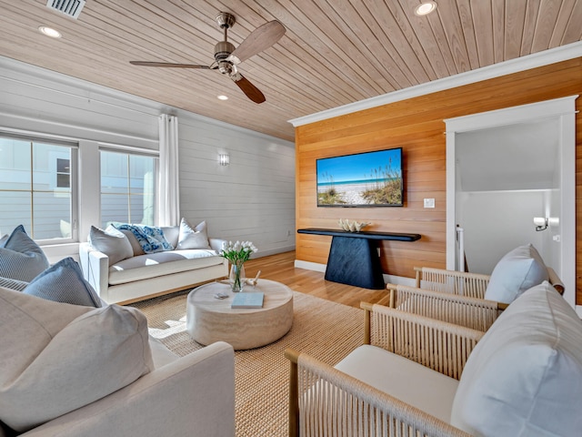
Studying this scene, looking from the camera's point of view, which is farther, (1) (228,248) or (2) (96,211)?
(2) (96,211)

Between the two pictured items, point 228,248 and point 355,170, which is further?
point 355,170

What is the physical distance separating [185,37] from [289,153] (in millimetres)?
4290

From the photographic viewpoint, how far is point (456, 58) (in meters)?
2.85

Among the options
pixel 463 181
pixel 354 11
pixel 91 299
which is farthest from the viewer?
pixel 463 181

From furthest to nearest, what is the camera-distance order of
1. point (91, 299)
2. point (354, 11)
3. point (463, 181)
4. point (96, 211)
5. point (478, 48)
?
point (463, 181), point (96, 211), point (478, 48), point (354, 11), point (91, 299)

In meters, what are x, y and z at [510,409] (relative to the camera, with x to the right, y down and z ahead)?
(0.49, 0.42, 0.62)

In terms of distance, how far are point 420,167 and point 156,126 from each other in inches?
154

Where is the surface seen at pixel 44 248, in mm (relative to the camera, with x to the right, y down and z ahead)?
(-2877, 355, 3232)

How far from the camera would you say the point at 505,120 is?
3014 mm

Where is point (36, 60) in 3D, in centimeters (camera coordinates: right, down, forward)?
(-272, -169, 297)

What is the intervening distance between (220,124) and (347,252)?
3.23 meters

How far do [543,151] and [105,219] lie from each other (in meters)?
5.87

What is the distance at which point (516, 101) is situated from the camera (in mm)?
2980

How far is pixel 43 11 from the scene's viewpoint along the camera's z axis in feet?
7.15

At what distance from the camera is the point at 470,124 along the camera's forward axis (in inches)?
127

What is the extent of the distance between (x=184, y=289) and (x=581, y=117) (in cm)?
473

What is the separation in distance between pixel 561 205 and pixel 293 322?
292 cm

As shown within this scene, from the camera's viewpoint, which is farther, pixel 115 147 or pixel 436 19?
pixel 115 147

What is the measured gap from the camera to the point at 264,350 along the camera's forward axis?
7.08 feet

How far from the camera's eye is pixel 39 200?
3.34 meters

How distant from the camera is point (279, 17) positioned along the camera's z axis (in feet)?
7.36

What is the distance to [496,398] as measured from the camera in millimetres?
647
